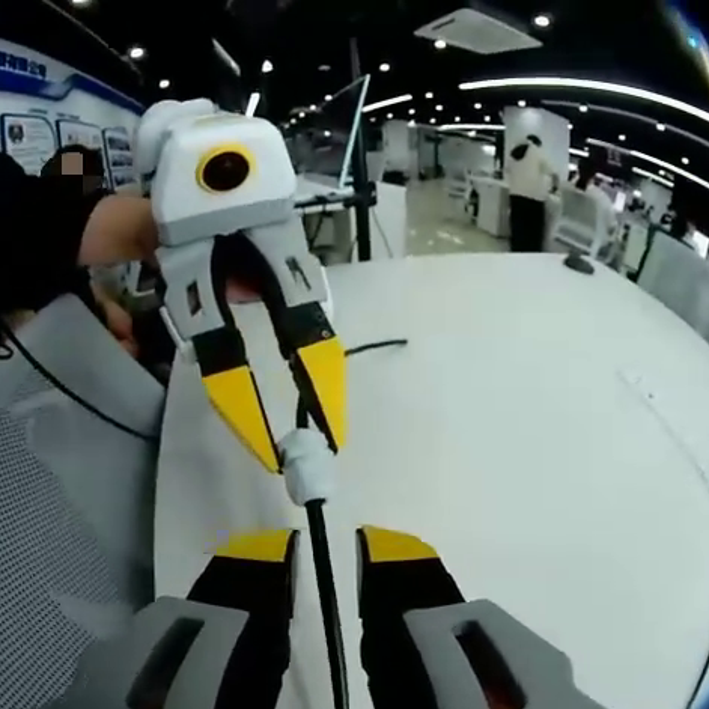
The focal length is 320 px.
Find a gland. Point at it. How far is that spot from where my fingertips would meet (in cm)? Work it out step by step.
Where the fingertips would meet: pixel (322, 518), depth ≈ 12.5 cm
Gland: pixel (304, 462), depth ≈ 13.0 cm
Ahead = object depth − fingertip depth = 13.0 − 12.5 = 0.5 cm
Right of the fingertips ≈ -0.7 cm
Down from the fingertips ≈ -2.4 cm
Straight-line distance = √(ahead² + right² + down²) = √(0.5² + (-0.7)² + (-2.4)²) = 2.5 cm
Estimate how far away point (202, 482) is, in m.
0.245
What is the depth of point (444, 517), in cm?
20.2
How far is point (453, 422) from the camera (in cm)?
27.3
